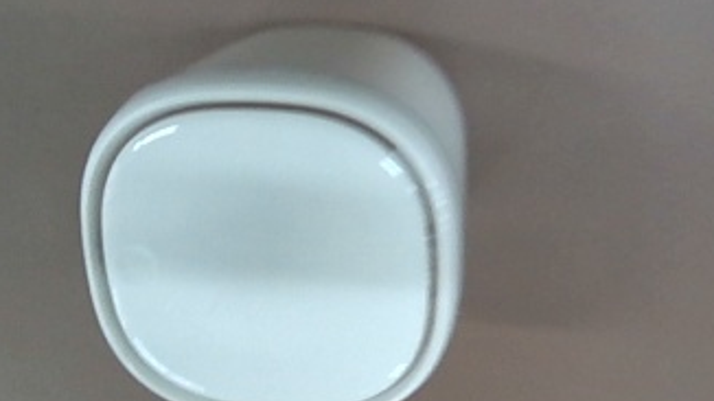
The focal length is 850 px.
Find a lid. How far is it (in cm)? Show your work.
Location: (263, 281)
Edges: (97, 262), (432, 262)
Apparent size = 432 - 97 = 335 px
Actual size ≈ 11.7 cm
Depth = focal length * actual size / apparent size = 850 * 11.7 / 335 = 29.7 cm
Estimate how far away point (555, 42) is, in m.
0.399
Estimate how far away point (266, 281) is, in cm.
29.0
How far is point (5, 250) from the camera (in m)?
0.448
